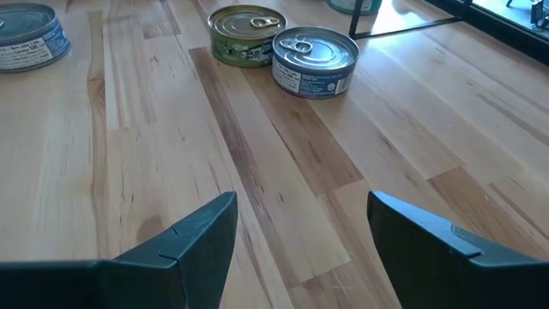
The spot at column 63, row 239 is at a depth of 16.7 cm.
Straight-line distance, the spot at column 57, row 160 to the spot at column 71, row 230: 6.6 cm.
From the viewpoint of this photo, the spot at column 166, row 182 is 19.8 cm away.
